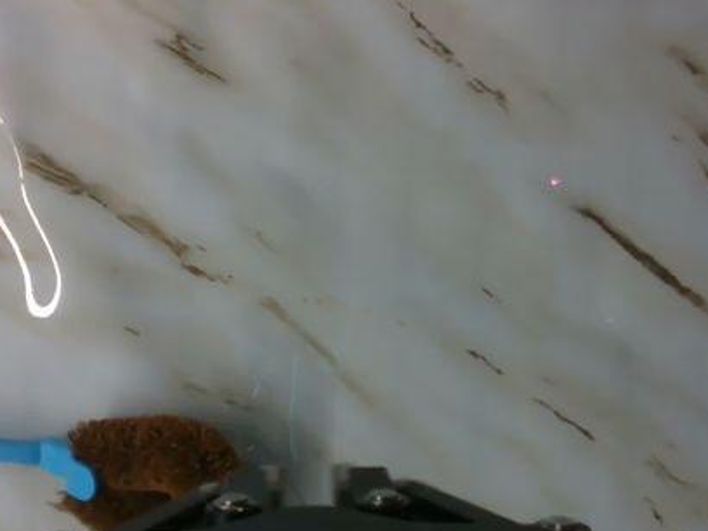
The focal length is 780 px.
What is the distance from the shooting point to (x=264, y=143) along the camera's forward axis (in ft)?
1.381

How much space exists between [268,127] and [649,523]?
0.294 metres

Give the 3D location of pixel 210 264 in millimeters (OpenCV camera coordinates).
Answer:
(-77, 0, 420)

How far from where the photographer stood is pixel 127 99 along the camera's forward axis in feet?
1.374

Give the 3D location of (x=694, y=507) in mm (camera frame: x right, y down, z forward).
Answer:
(182, 129, 429)

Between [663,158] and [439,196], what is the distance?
12.2 cm

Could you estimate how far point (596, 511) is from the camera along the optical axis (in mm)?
427

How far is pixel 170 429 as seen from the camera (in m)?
0.383

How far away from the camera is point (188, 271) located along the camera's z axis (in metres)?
0.420

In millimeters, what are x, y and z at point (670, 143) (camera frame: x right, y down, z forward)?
(170, -66, 431)

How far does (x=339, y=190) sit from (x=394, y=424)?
13.0cm

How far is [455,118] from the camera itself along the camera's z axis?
0.425 metres

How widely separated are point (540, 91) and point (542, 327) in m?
0.127

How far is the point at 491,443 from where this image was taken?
425 millimetres

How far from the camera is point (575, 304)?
0.427m

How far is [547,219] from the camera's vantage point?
42.7 centimetres

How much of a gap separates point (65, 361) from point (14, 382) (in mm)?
29

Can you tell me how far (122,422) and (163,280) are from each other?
7.8 centimetres
